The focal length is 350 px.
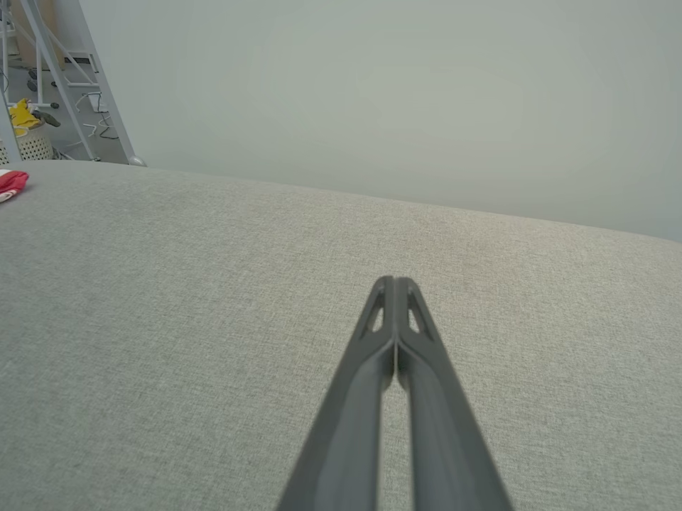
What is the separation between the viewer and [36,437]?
21.9 cm

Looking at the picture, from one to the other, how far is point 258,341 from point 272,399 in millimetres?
47

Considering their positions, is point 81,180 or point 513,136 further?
point 513,136

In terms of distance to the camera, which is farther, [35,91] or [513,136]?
[35,91]

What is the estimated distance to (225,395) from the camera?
231 mm

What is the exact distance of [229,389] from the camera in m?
0.233

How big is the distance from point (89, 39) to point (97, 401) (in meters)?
0.744

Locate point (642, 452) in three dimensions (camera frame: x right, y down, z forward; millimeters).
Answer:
(183, 121, 187)

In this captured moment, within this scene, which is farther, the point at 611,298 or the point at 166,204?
the point at 166,204

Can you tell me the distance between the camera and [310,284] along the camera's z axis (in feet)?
1.001

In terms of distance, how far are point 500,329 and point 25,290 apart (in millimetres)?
391

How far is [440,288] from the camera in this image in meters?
0.300

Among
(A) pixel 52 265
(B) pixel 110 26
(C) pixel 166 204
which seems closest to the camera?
(A) pixel 52 265

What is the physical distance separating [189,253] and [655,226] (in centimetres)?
72.4

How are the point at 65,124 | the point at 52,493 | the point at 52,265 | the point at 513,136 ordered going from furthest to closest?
the point at 65,124 → the point at 513,136 → the point at 52,265 → the point at 52,493

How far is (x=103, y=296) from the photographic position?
300 millimetres

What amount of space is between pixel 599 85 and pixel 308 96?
45.9cm

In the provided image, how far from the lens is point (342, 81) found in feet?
1.900

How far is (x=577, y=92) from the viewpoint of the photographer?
47.2 centimetres

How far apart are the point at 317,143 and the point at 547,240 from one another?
44.8cm

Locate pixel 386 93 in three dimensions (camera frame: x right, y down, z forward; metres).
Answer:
(0.075, -0.267, 0.565)

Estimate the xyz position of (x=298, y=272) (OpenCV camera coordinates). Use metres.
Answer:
(-0.038, 0.016, 0.317)

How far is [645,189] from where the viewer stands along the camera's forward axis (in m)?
0.516
